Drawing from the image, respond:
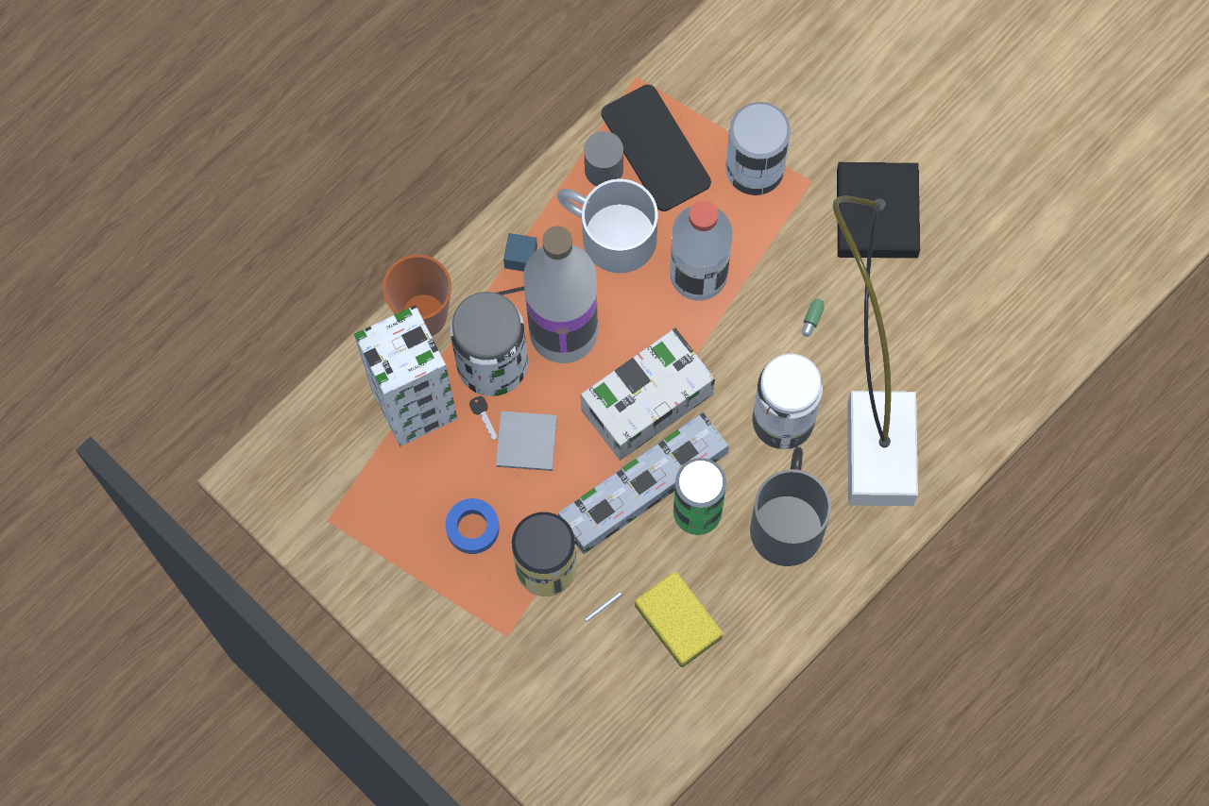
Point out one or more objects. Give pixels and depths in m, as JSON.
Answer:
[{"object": "box", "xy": [640, 482], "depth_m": 2.945}, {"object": "can", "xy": [757, 148], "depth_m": 2.959}]

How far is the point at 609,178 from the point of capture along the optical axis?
3.05 m

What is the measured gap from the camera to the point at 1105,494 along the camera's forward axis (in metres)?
3.77

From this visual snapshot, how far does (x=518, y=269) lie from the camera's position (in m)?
3.05

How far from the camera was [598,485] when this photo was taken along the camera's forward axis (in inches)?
115.92

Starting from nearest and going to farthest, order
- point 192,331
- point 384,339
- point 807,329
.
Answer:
point 384,339, point 807,329, point 192,331

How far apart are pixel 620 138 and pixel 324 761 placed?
1.05 m

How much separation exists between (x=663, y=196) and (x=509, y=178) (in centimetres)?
86.4

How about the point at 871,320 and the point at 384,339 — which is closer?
the point at 384,339

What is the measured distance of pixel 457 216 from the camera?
3.89 metres

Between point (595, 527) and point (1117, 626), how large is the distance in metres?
1.07

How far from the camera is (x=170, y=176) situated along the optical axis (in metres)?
3.91

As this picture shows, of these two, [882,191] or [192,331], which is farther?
[192,331]

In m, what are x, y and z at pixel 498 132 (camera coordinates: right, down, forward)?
(-0.152, -0.387, 3.921)

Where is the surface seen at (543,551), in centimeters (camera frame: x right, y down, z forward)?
(-6.3, 15.4, 283.8)

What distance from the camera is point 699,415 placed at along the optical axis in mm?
2965

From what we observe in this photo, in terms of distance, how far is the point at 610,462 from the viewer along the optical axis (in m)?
2.99

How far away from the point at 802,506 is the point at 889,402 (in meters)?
0.16
